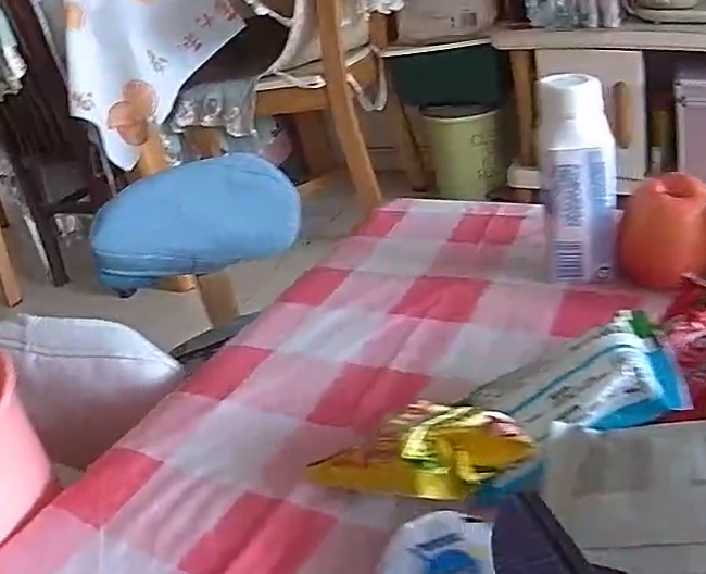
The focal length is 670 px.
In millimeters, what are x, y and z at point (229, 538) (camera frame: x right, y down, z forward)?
(-55, 118, 293)

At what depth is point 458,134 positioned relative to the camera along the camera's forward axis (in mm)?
1598

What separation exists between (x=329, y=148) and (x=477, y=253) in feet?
5.277

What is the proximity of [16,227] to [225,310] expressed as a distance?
151.4 centimetres

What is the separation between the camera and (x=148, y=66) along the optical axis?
1330 mm

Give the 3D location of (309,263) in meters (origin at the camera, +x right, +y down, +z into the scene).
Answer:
(-0.104, -0.056, 1.580)

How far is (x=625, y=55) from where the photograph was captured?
1.276 meters

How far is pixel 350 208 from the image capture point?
1.813m

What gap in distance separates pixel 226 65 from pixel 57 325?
46.02 inches

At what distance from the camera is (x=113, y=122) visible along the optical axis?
1.342 m

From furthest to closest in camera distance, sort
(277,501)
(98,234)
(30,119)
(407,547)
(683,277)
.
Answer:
(30,119), (98,234), (683,277), (277,501), (407,547)

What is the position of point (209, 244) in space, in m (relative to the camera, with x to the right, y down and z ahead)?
(-0.172, -0.052, 0.786)

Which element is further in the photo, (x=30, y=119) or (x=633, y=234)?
(x=30, y=119)

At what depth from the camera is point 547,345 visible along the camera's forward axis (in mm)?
386

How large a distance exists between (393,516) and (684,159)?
1268mm

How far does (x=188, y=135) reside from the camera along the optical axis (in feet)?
5.198

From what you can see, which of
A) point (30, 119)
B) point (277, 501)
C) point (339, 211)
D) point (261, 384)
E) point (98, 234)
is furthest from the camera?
point (339, 211)

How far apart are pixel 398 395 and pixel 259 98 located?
123.1 centimetres

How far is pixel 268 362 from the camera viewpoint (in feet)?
1.383

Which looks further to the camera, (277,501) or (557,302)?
(557,302)

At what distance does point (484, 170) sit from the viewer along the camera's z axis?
5.354 ft

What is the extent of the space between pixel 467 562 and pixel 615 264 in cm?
26.2

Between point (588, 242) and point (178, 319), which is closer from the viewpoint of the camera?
point (588, 242)
